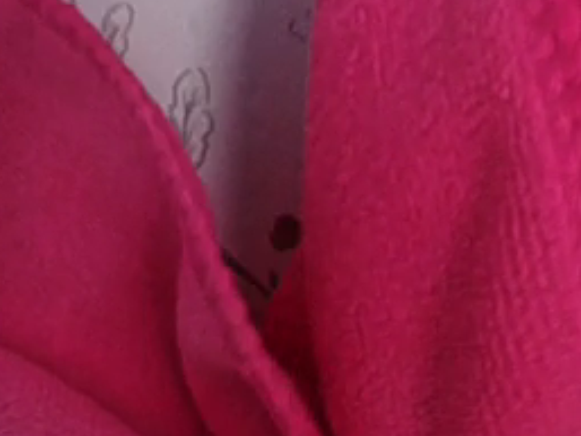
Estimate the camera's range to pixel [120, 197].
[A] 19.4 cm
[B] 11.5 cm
[B]
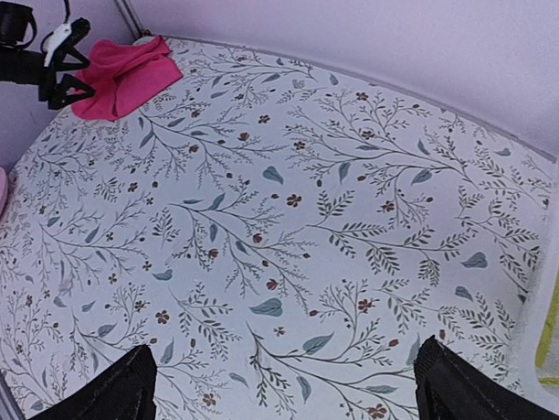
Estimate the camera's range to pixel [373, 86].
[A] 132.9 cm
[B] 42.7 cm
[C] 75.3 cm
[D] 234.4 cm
[B]
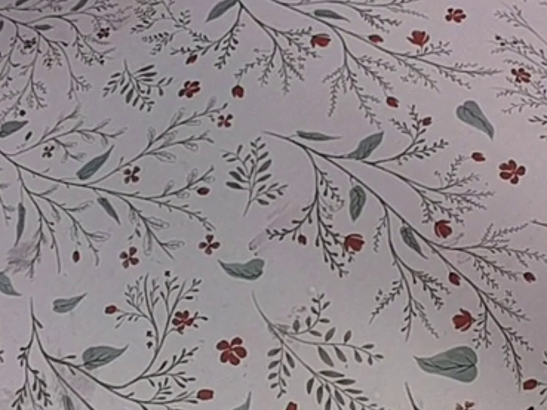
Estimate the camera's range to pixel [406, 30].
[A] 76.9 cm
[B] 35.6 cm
[B]
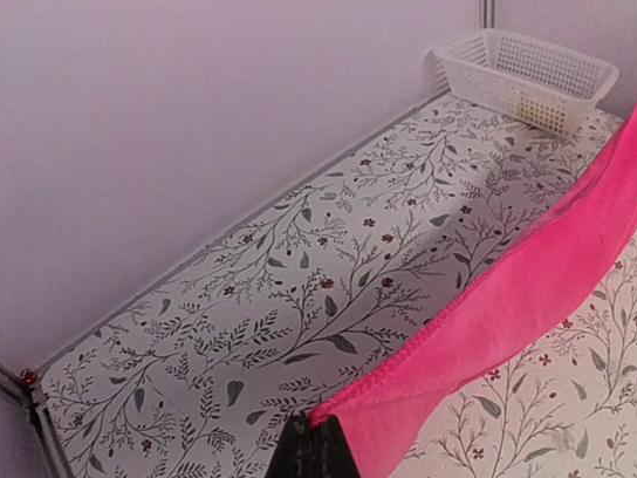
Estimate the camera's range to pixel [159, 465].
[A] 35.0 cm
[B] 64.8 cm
[A]
